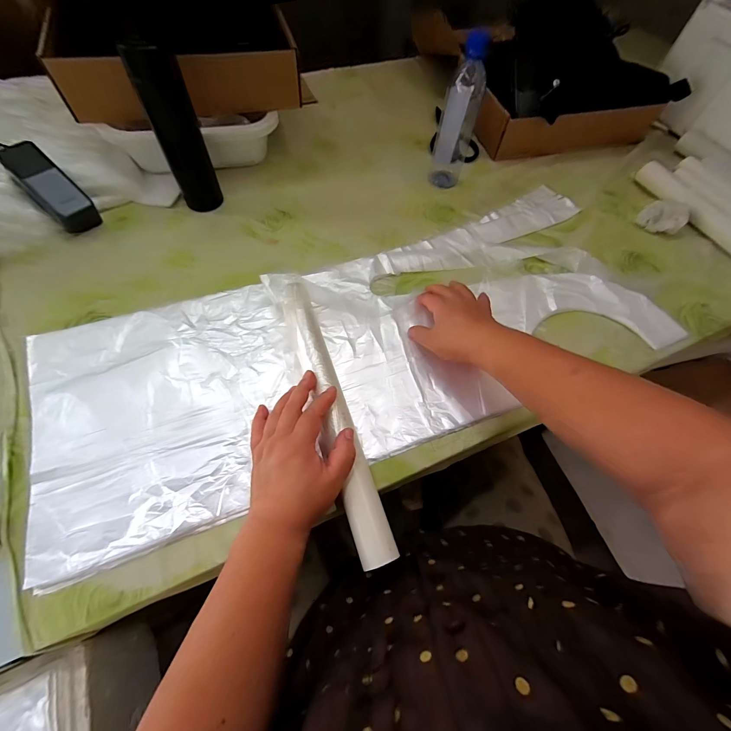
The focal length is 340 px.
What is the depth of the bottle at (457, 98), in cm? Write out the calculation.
Opposite edges: (485, 29), (439, 188)
Actual span ≈ 27.6 cm
Apparent span = √((485 − 439)² + (188 − 29)²) = 166 px
Depth = focal length × actual span / apparent span = 340 × 27.6 / 166 = 56.5 cm
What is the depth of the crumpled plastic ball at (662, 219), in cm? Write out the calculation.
Opposite edges: (637, 214), (689, 220)
Actual span ≈ 9.1 cm
Apparent span = √((689 − 637)² + (220 − 214)²) = 52 px
Depth = focal length × actual span / apparent span = 340 × 9.1 / 52 = 59.5 cm
